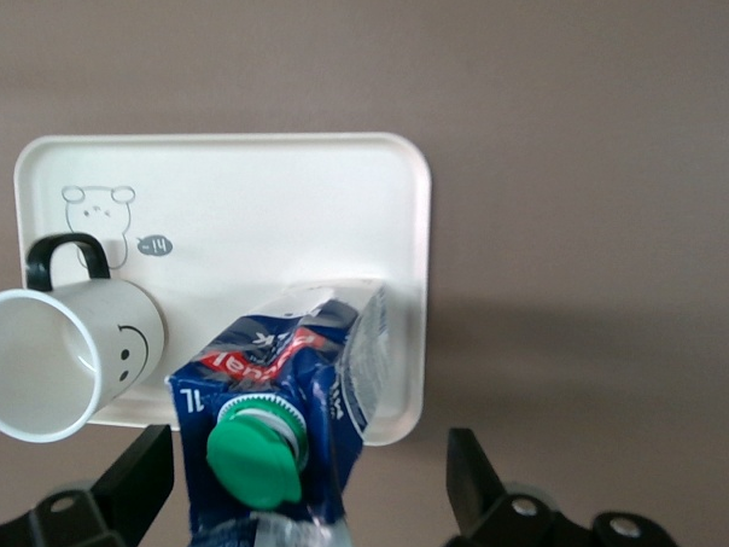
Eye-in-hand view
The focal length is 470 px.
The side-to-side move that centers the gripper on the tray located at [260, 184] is 4.8 cm to the left.
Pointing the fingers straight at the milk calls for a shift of 0.9 cm to the left and 2.4 cm up.
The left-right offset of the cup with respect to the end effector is 19.8 cm to the left.
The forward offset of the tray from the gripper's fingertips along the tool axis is 18.2 cm.
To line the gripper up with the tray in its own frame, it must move 10.0 cm up.
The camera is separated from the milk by 14.7 cm.
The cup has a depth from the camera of 35.0 cm.
